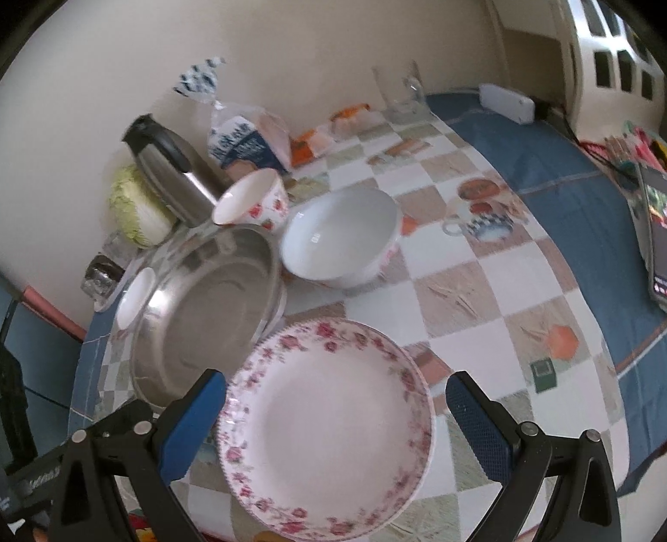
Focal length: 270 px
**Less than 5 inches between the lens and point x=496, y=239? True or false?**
false

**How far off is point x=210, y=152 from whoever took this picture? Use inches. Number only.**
16.4

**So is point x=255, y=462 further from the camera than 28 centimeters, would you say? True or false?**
false

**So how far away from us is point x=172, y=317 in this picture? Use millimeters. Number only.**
304

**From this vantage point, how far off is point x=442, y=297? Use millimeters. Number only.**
213

